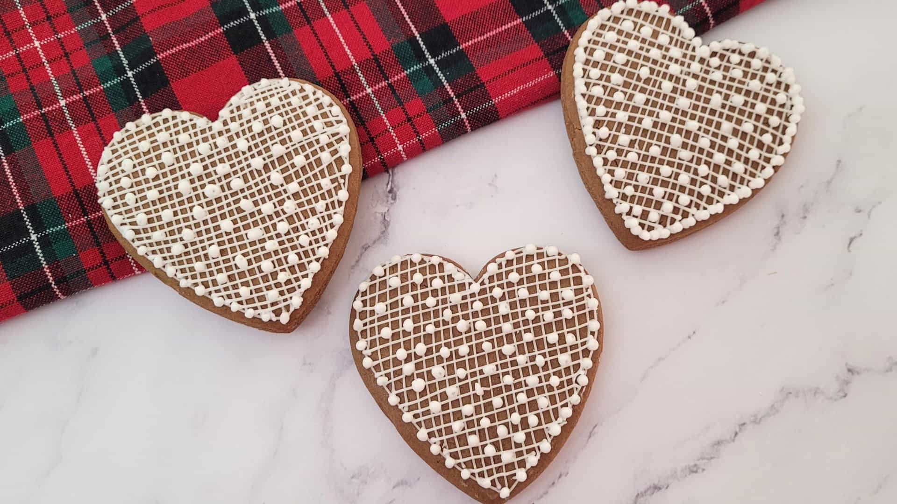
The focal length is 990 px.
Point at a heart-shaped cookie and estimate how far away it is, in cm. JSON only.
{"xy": [238, 199], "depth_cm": 32.3}
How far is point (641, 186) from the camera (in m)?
0.323
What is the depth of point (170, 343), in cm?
33.5
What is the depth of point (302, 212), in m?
0.322
